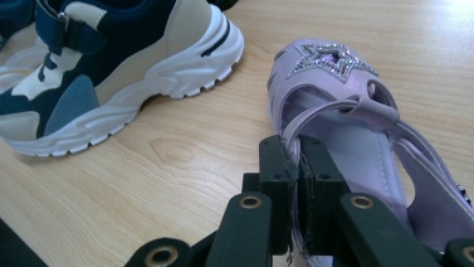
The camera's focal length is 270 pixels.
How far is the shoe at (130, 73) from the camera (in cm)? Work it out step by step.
Actual size: about 15.8 cm
Edge pixels: (32, 73), (229, 73)
Size in the image = 229 - 32 = 197 px
Depth = focal length * actual size / size in the image = 270 * 15.8 / 197 = 21.7 cm
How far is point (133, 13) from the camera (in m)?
0.18
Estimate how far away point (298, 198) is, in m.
0.09
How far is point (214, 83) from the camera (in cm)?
23.3
